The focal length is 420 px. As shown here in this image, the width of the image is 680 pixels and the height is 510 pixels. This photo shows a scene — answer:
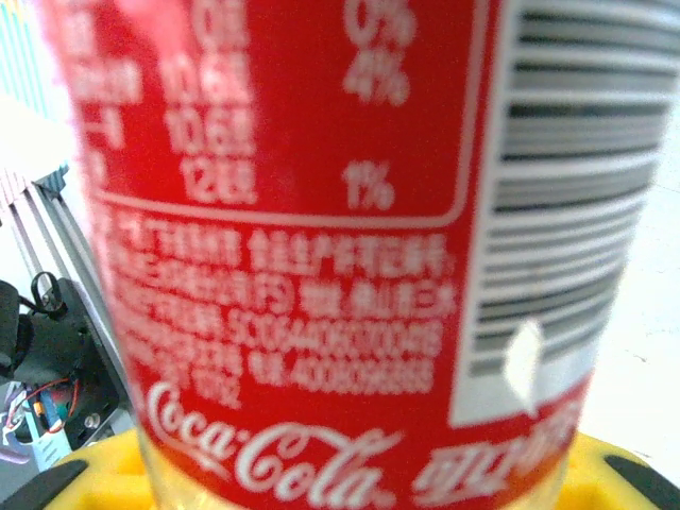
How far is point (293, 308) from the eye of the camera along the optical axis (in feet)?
0.171

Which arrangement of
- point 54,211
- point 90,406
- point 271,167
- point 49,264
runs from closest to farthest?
point 271,167 → point 90,406 → point 49,264 → point 54,211

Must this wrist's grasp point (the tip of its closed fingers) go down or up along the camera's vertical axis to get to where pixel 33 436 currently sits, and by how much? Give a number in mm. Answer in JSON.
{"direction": "down", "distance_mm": 144}

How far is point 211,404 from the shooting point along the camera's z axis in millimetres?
57

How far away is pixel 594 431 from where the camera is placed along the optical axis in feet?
0.817

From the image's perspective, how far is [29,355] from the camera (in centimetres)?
38.1

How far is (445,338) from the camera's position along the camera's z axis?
0.054 meters

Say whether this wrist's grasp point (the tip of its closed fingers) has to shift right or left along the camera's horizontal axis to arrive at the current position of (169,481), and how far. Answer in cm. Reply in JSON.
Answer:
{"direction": "left", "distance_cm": 2.5}

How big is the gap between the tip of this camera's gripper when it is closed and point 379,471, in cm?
3.9

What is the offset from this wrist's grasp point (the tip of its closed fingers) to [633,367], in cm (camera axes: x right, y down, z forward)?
(18.1, 3.3, 16.0)

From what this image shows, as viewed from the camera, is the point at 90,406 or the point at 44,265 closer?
the point at 90,406

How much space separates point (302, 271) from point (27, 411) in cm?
50.6

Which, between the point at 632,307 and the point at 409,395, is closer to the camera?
the point at 409,395

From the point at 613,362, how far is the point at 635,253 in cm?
7.5

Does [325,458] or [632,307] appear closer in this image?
[325,458]

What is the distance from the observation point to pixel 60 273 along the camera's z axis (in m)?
0.505

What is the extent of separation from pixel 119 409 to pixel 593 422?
0.393m

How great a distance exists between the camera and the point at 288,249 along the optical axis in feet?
0.167

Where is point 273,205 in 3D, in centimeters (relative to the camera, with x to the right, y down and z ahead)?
(-0.7, -0.6, 5.0)

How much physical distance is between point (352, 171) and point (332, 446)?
0.035 meters

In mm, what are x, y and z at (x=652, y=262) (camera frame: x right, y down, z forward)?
(206, 4, 268)

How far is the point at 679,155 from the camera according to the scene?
0.931ft

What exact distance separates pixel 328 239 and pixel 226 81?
22 mm

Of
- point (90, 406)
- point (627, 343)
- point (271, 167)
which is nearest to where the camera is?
point (271, 167)

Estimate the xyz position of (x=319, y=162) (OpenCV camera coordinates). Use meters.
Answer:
(-0.002, -0.011, 0.048)

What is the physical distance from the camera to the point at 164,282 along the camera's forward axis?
0.056m

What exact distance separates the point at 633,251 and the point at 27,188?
0.737 meters
